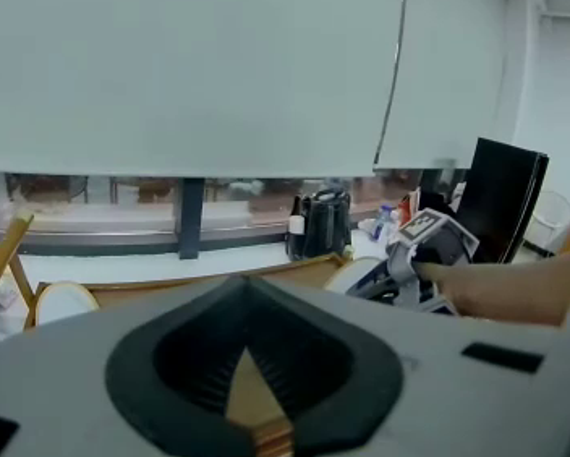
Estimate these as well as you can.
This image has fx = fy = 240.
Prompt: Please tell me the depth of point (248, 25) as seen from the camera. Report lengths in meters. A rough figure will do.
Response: Somewhere near 0.55 m.

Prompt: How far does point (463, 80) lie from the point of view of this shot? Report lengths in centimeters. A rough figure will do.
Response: It's roughly 129 cm from the lens.

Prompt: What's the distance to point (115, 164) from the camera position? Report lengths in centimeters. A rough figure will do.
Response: It's roughly 59 cm from the lens.

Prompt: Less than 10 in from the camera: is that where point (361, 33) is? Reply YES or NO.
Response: NO

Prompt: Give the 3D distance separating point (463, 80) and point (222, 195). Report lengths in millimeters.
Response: Roughly 1719 mm in a straight line.

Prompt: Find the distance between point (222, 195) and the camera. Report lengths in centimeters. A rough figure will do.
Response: The camera is 118 cm from point (222, 195).

